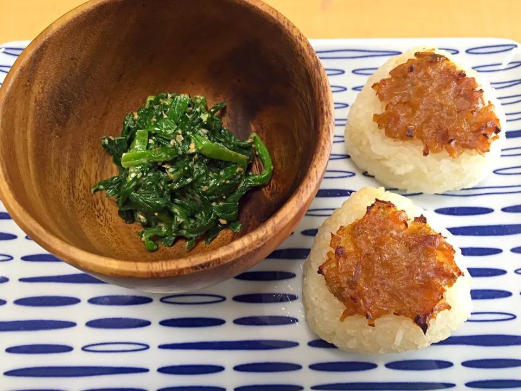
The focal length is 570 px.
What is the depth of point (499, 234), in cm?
22.7
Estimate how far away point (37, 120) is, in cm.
19.1
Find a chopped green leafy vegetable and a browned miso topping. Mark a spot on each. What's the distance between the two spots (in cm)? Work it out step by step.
Chopped green leafy vegetable: pixel (180, 170), depth: about 20.9 cm
Browned miso topping: pixel (390, 266), depth: about 20.4 cm
Gap in the image plane: about 8.3 cm
Depth gap = 20.9 - 20.4 = 0.5 cm
Distance = sqrt(gap in the image plane^2 + depth gap^2) = sqrt(8.3^2 + 0.5^2) = 8.3 cm
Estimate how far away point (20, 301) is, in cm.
21.3
